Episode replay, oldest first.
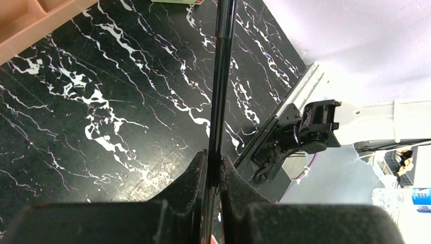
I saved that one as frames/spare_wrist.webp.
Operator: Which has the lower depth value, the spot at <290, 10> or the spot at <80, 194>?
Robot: the spot at <80, 194>
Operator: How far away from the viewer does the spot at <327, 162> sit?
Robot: 0.629 m
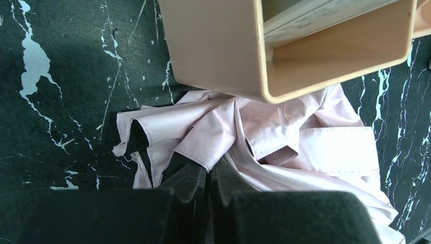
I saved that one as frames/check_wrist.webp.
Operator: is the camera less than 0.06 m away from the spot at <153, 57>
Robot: no
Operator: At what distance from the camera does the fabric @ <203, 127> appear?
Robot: 0.117 m
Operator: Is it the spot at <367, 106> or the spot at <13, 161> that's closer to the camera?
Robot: the spot at <13, 161>
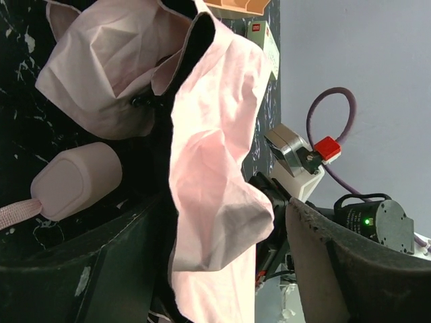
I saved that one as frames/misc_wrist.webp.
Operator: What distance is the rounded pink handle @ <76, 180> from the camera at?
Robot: 0.143 m
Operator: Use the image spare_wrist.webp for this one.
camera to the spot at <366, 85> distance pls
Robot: 0.654 m
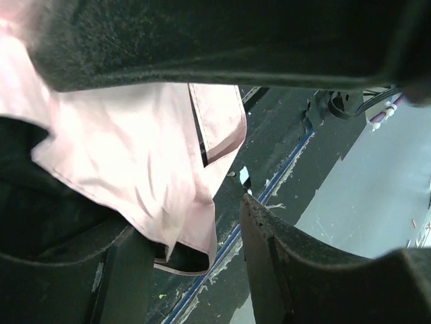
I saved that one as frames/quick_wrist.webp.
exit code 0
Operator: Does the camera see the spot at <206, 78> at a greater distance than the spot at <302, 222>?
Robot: no
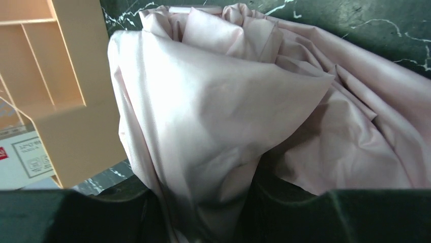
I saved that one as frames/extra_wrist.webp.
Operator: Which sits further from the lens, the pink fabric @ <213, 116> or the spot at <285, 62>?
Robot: the spot at <285, 62>
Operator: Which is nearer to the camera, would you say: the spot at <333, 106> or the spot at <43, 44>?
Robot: the spot at <333, 106>
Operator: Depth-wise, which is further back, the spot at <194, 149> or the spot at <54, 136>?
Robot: the spot at <54, 136>
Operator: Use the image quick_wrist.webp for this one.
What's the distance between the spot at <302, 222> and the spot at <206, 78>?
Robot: 0.229 m
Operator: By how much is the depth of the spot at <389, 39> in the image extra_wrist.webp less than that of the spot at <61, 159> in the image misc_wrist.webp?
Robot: 0.053 m
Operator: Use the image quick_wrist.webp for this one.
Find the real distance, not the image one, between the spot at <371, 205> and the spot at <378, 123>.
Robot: 0.109 m
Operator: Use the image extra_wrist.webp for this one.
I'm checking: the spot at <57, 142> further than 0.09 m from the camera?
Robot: yes
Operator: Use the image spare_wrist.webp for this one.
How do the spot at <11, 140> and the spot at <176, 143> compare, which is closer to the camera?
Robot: the spot at <11, 140>
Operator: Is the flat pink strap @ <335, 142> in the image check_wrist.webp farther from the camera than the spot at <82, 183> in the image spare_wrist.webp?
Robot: no
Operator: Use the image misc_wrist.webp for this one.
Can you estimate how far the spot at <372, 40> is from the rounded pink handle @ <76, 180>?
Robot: 0.740 m
